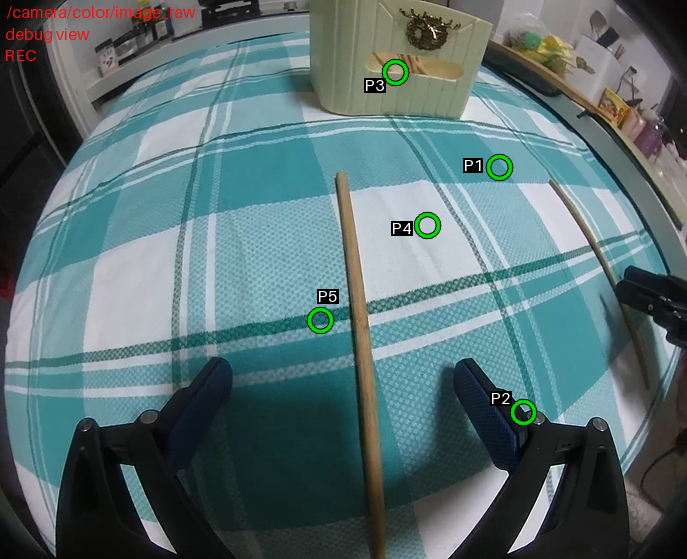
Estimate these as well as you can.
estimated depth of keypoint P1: 192 mm.
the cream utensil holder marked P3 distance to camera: 172 mm.
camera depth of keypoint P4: 152 mm.
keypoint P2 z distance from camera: 64 mm.
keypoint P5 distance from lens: 123 mm.
